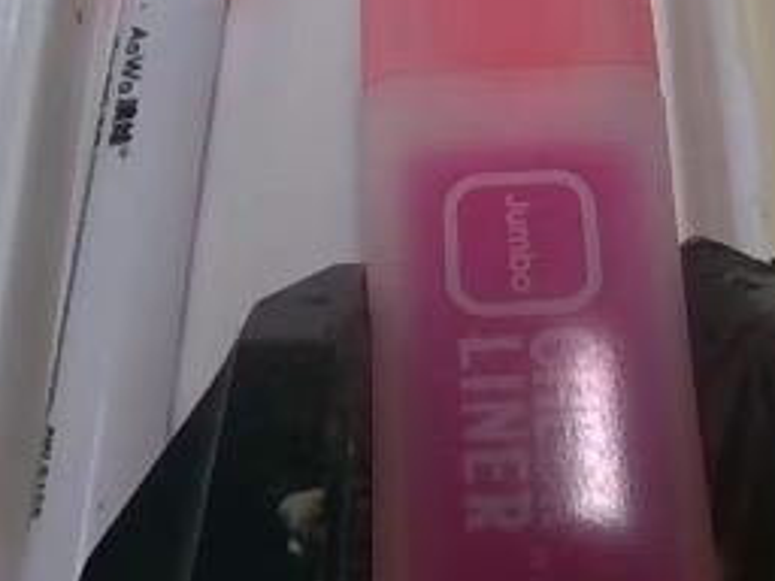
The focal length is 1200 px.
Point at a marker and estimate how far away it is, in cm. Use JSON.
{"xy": [113, 382], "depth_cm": 13.3}
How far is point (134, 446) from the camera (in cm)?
13.3
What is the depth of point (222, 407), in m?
0.081
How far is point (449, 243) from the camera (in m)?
0.094
